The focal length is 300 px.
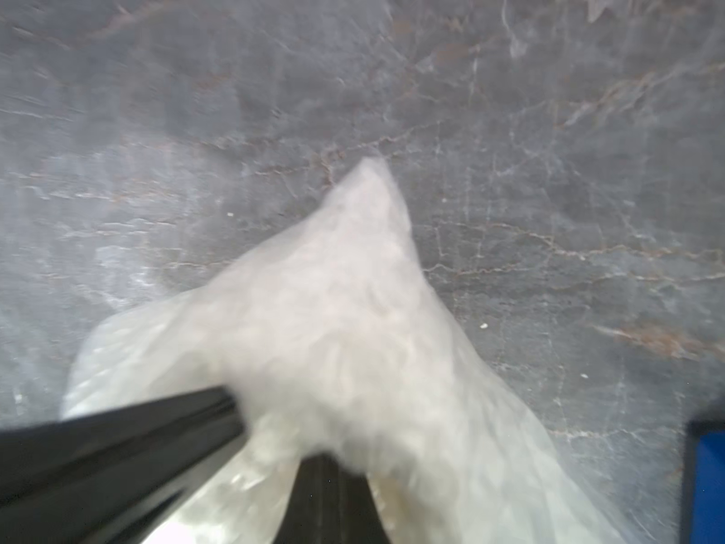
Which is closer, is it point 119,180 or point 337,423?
point 337,423

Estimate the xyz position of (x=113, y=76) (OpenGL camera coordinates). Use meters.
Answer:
(-0.132, 0.097, -0.147)

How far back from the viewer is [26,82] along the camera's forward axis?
0.508 ft

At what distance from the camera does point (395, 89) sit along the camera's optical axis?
131mm

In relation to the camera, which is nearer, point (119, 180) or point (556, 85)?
point (556, 85)

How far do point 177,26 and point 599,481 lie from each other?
0.939 ft

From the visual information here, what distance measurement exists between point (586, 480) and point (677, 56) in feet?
0.551

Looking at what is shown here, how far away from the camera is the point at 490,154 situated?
0.132 m

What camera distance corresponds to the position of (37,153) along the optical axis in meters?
0.165

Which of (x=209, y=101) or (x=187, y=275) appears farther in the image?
(x=187, y=275)

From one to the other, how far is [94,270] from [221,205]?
0.107m

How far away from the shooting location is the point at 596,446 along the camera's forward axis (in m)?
0.155

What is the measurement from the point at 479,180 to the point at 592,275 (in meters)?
0.059

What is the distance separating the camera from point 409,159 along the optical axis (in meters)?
0.136

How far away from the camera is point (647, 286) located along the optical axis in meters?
0.136

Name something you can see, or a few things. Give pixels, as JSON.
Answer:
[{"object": "bubble wrap", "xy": [350, 320]}]

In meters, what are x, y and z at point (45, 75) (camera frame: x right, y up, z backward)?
(-0.179, 0.104, -0.152)

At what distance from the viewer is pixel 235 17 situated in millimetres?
132
